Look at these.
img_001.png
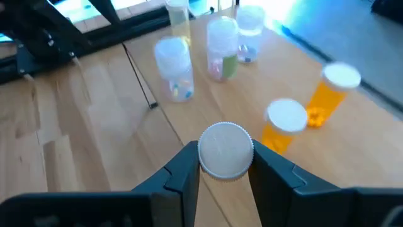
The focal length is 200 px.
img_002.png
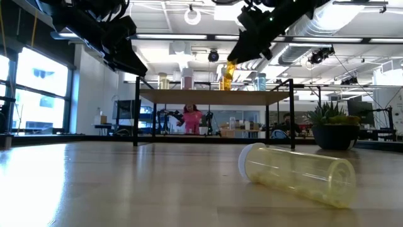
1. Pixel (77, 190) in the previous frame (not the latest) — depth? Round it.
0.32 meters.
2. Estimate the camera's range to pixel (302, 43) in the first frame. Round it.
1.84 meters.
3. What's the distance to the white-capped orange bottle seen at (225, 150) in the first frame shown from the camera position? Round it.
0.09 meters.
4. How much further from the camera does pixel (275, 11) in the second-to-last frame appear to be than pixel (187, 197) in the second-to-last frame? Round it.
2.12 meters.
